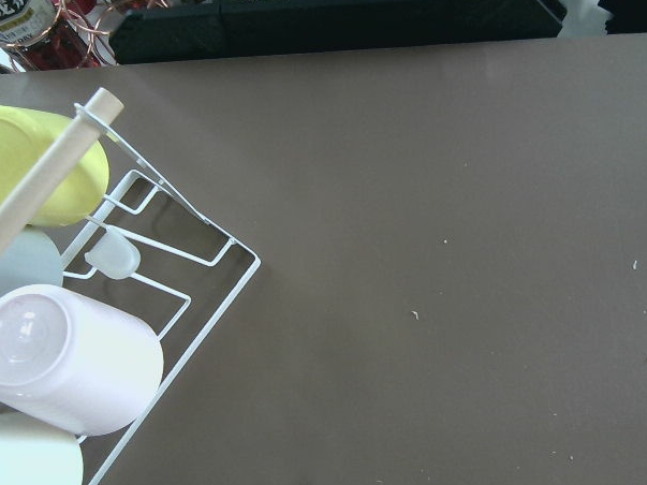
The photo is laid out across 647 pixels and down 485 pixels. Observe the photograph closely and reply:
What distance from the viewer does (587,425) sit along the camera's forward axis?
35.9cm

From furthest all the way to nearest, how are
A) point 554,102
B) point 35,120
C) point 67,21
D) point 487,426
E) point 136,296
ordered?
1. point 67,21
2. point 554,102
3. point 136,296
4. point 487,426
5. point 35,120

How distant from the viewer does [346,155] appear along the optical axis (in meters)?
0.418

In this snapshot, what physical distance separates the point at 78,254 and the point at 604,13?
1.884 feet

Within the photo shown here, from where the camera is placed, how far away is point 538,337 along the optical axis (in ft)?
1.232

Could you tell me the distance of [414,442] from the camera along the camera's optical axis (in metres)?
0.362

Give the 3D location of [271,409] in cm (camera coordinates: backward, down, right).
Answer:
(-37.1, 12.4, -3.8)

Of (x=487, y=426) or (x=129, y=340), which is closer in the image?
(x=129, y=340)

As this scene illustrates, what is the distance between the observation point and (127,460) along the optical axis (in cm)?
36.7

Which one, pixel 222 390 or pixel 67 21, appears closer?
pixel 222 390

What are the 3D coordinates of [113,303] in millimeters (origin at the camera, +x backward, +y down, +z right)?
(-395, 48, -166)

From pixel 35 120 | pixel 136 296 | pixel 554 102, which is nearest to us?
pixel 35 120

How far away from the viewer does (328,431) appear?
1.201 ft

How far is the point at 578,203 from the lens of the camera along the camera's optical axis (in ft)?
1.311

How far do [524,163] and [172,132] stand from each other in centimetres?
29.6

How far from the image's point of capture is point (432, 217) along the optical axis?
0.402 m

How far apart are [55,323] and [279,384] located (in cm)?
18.3

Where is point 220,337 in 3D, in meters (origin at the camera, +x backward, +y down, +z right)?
(-0.385, 0.073, -0.080)

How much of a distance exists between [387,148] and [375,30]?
0.331 ft

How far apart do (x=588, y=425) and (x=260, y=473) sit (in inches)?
9.48

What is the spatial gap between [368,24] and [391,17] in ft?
0.062

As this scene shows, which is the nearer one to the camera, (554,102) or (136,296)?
(136,296)

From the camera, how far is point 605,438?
0.356m
